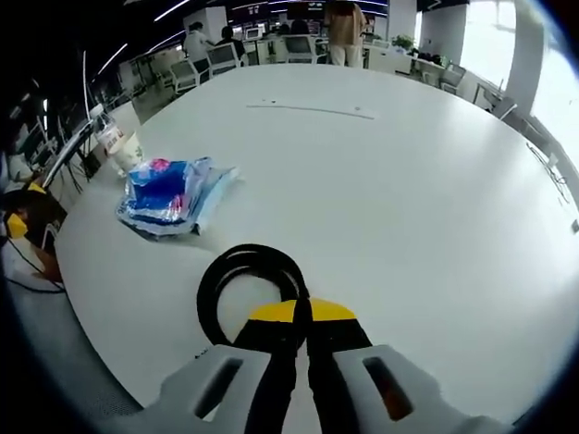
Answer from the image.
Query: Please tell me the depth of the spot at pixel <264, 187> as seen from the camera. [inches]
Result: It's roughly 9.5 in from the lens.
Query: Estimate how far from the lens the spot at pixel <458, 235> is. [inches]
Result: 6.8 in from the camera.
Query: Depth of the spot at pixel <309, 54> from the viewer? [inches]
Result: Maybe 73.1 in.
